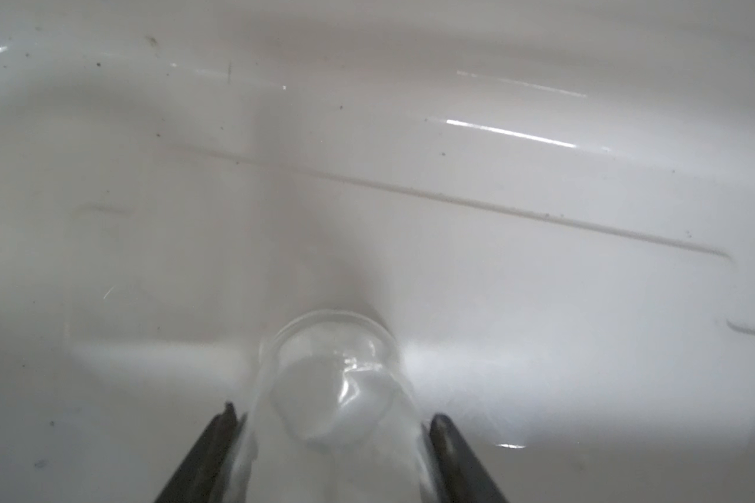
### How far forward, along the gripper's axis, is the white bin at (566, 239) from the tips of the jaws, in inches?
1.4 in.

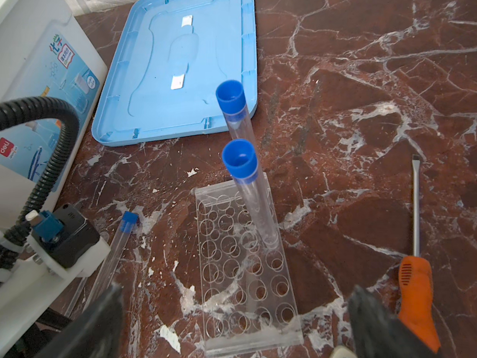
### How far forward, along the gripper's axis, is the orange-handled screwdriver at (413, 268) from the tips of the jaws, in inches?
3.1 in.

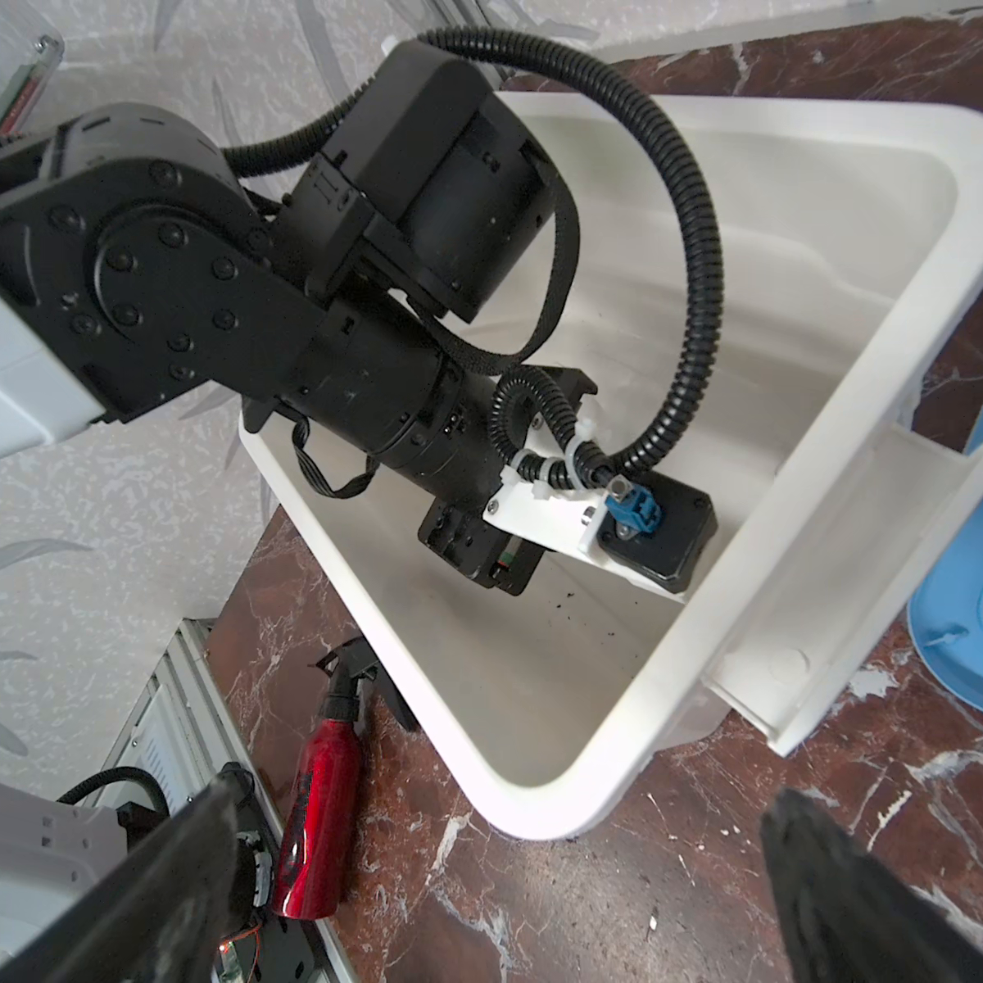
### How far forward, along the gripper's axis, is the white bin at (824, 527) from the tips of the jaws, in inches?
2.9 in.

